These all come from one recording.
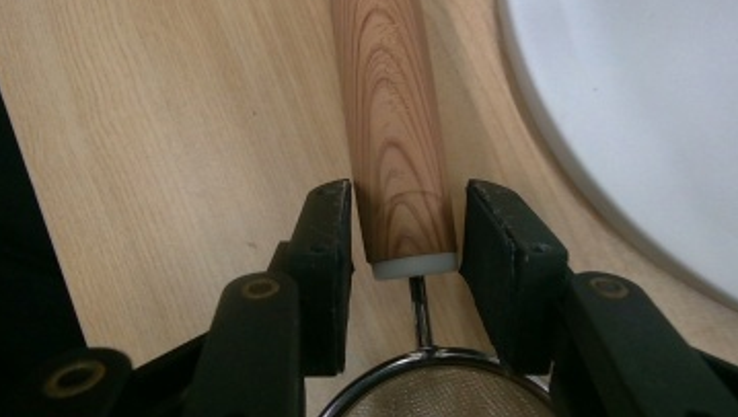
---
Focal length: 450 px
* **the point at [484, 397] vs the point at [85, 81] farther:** The point at [85, 81]
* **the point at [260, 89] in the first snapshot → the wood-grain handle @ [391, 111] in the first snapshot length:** 5.8 cm
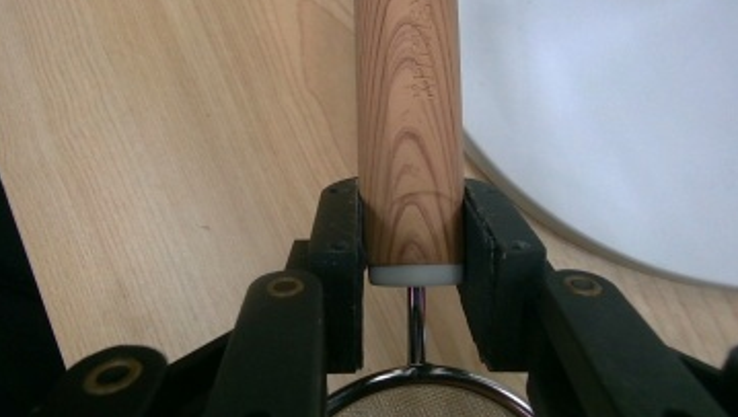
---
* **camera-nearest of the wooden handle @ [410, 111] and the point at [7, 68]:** The wooden handle @ [410, 111]
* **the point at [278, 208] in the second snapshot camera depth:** 14.9 cm
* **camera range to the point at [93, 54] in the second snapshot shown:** 16.6 cm
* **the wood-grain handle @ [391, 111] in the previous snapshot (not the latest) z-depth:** 9.3 cm
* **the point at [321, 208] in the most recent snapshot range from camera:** 9.2 cm
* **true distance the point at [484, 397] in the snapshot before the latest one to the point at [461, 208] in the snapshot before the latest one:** 4.8 cm
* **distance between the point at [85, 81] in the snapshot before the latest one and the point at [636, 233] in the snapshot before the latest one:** 16.9 cm
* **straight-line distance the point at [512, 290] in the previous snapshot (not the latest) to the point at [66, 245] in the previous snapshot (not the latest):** 14.0 cm
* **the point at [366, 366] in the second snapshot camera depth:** 14.0 cm
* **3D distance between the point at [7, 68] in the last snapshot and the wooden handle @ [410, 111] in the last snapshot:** 16.7 cm
